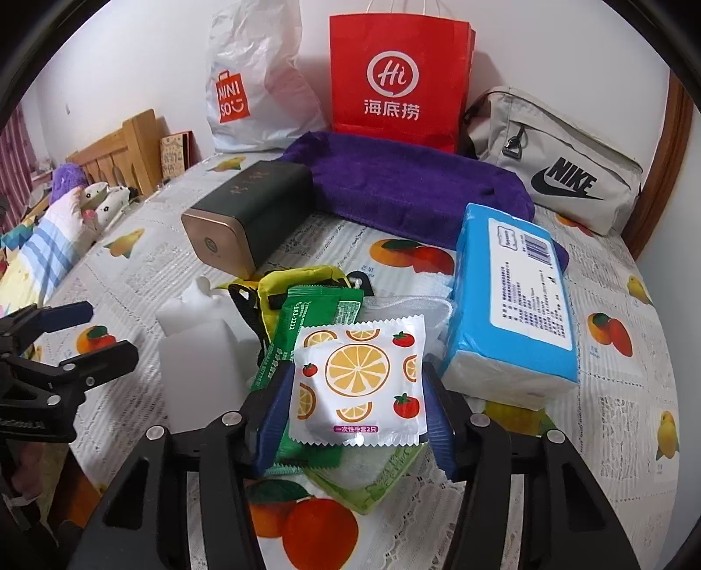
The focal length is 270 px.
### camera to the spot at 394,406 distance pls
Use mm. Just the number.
107

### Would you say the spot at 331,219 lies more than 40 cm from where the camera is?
no

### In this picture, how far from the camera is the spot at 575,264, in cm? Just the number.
26.6

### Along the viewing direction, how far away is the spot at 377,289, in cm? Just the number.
22.9

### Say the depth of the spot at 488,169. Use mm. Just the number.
349

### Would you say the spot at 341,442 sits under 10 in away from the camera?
yes

